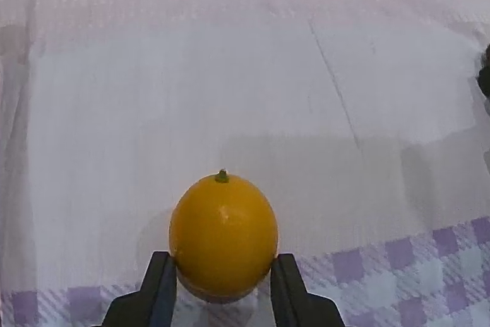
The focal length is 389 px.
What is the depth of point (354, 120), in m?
0.174
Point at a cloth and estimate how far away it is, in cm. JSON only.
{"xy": [186, 51], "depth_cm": 18.3}
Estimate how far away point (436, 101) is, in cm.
18.4
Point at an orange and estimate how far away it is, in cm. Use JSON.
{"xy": [221, 235], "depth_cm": 10.6}
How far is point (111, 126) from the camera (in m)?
0.163
